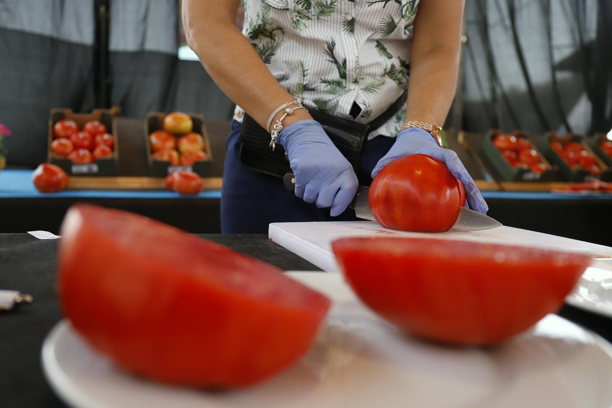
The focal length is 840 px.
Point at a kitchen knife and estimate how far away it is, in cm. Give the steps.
Pixel: (365, 212)
Edges: (284, 186), (501, 224)
Span in pixels = sqrt((501 - 284)^2 + (224 - 186)^2) = 220 px
Physical span ≈ 30.0 cm
Distance = focal length * physical span / span in pixels = 840 * 30.0 / 220 = 114.5 cm
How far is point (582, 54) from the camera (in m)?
3.23
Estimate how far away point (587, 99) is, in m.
3.30
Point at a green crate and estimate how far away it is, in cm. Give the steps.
Pixel: (516, 170)
Edges: (482, 144), (557, 180)
Span in pixels = sqrt((557 - 482)^2 + (180 - 144)^2) = 83 px
Physical span ≈ 23.8 cm
Distance = focal length * physical span / span in pixels = 840 * 23.8 / 83 = 240.9 cm
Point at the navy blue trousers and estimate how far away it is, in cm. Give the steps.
Pixel: (271, 192)
Edges: (221, 202), (392, 145)
Span in pixels = sqrt((392 - 221)^2 + (202 - 145)^2) = 180 px
Physical span ≈ 27.2 cm
Distance = focal length * physical span / span in pixels = 840 * 27.2 / 180 = 126.9 cm
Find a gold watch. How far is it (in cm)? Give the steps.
Pixel: (430, 129)
Edges: (406, 122), (447, 140)
Span in pixels = sqrt((447 - 406)^2 + (140 - 122)^2) = 45 px
Physical span ≈ 6.7 cm
Distance = focal length * physical span / span in pixels = 840 * 6.7 / 45 = 125.1 cm
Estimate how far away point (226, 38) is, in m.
1.18
